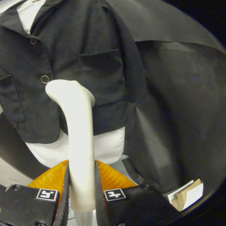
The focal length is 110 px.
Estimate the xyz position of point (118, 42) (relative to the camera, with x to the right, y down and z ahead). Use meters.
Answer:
(0.030, -0.211, 0.237)

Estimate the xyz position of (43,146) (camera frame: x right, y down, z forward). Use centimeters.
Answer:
(-20.8, 12.0, 27.7)

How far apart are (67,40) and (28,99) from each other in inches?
7.66

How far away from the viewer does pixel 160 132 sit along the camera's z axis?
69.5 centimetres

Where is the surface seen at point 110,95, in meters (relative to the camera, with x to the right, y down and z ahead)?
(-0.005, -0.048, 0.274)

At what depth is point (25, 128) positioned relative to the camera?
24.2 centimetres

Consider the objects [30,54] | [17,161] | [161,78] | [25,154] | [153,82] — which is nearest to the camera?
[30,54]

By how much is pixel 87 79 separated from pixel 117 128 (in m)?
0.18

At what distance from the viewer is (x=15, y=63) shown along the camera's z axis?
0.17 metres

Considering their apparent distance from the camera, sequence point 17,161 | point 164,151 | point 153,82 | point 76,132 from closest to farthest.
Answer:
point 76,132 < point 17,161 < point 153,82 < point 164,151

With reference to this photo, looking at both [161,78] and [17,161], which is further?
[161,78]

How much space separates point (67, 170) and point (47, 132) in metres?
0.20

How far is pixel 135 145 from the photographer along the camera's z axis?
1.04 meters

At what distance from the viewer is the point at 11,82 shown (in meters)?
0.18

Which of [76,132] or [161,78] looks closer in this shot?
[76,132]

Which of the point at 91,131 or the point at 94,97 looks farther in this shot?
the point at 94,97

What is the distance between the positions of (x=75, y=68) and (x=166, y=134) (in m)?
0.66

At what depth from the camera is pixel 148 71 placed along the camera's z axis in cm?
54.2

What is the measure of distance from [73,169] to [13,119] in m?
0.27

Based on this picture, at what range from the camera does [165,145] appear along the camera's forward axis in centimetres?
68.3

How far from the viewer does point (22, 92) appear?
8.03 inches

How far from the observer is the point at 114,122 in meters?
0.31

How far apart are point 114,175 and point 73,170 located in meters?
0.05
